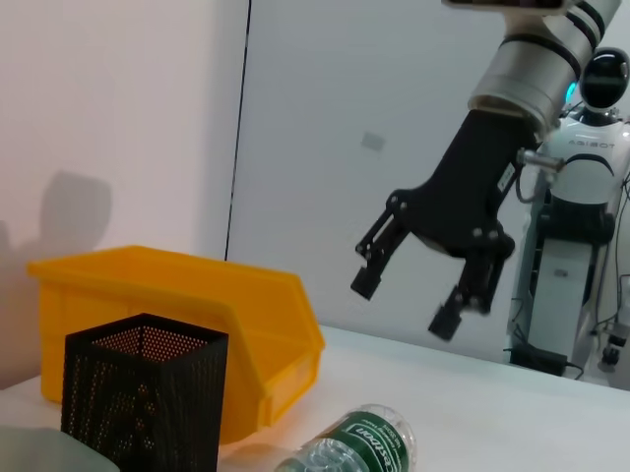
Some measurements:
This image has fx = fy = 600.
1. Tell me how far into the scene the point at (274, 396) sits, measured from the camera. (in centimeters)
44.7
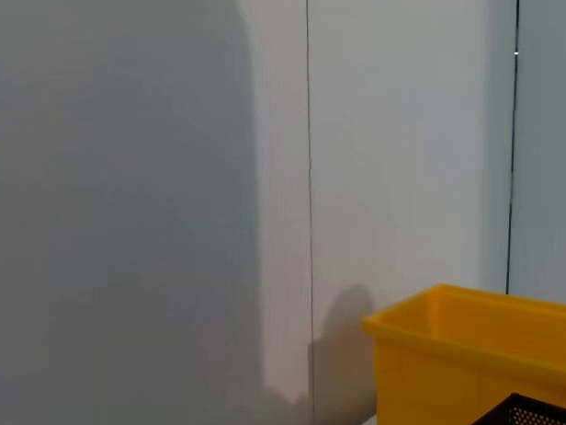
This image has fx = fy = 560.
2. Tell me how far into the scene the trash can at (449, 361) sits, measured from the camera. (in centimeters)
41.3
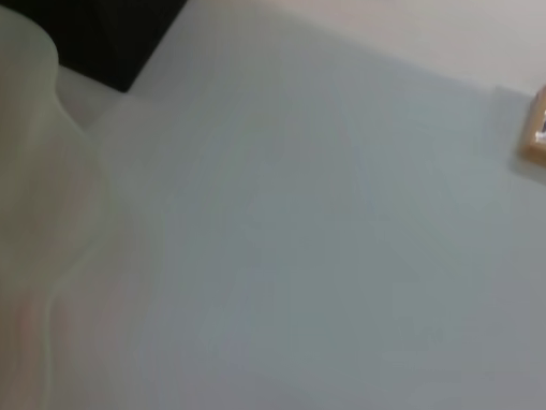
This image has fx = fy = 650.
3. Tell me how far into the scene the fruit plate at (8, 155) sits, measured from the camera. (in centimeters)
26.9
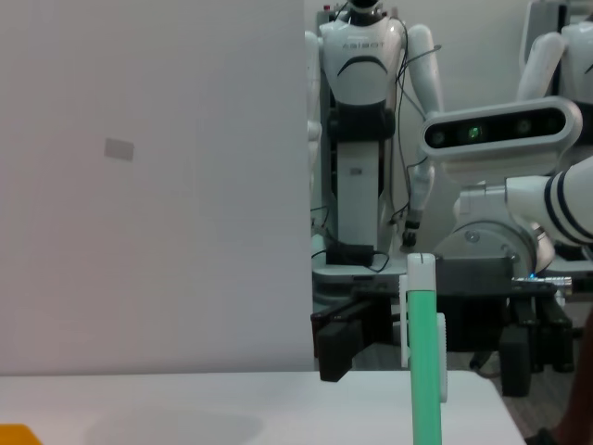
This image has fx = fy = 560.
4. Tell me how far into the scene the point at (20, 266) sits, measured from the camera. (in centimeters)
64.1
